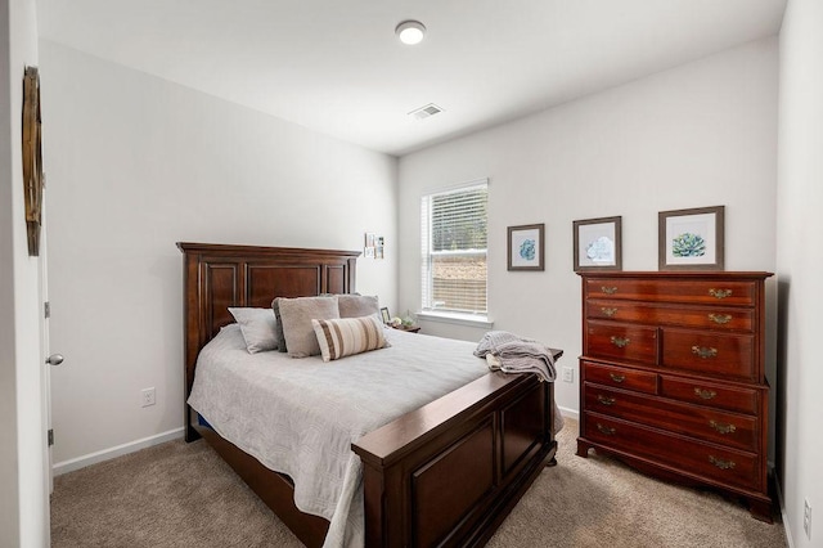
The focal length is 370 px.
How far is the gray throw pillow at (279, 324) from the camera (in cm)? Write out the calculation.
Edge pixels: (275, 298), (282, 352)
Real span ≈ 37.8 cm
Apparent span = √((282 − 275)² + (352 − 298)²) = 54 px
Distance from the camera = focal length × real span ÷ apparent span = 370 × 37.8 ÷ 54 = 259.0 cm
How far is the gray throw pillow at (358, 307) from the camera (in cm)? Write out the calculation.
Edge pixels: (338, 306), (378, 303)
Real span ≈ 33.2 cm
Apparent span = √((378 − 338)² + (306 − 303)²) = 40 px
Distance from the camera = focal length × real span ÷ apparent span = 370 × 33.2 ÷ 40 = 307.1 cm
